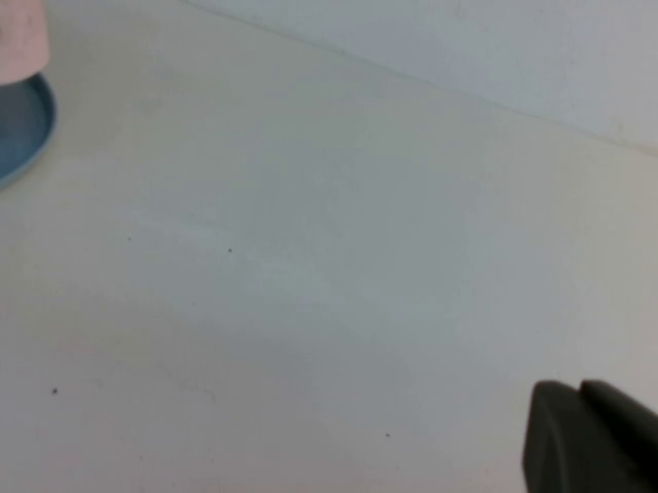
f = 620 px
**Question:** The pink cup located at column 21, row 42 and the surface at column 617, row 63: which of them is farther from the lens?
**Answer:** Between the pink cup located at column 21, row 42 and the surface at column 617, row 63, the greater distance from the camera belongs to the surface at column 617, row 63.

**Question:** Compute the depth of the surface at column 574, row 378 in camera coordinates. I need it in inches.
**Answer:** Seen from the camera, the surface at column 574, row 378 lies at a depth of 14.0 inches.

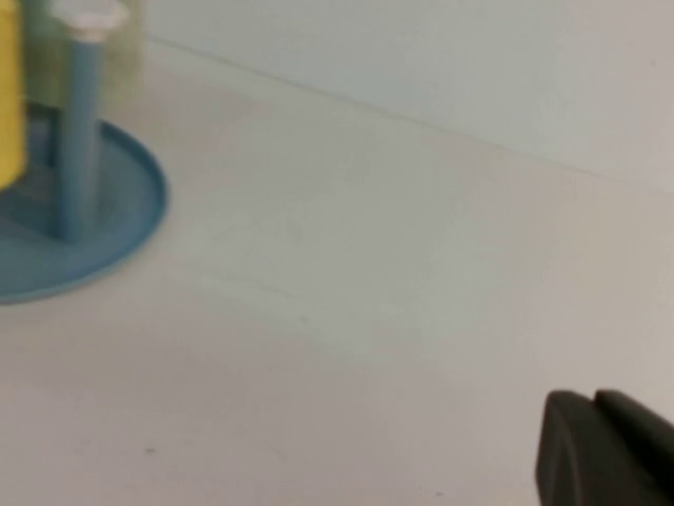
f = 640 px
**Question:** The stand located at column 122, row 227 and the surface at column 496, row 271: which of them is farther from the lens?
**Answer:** Between the stand located at column 122, row 227 and the surface at column 496, row 271, the greater distance from the camera belongs to the surface at column 496, row 271.

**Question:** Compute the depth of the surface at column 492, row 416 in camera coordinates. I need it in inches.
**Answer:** Seen from the camera, the surface at column 492, row 416 lies at a depth of 14.3 inches.

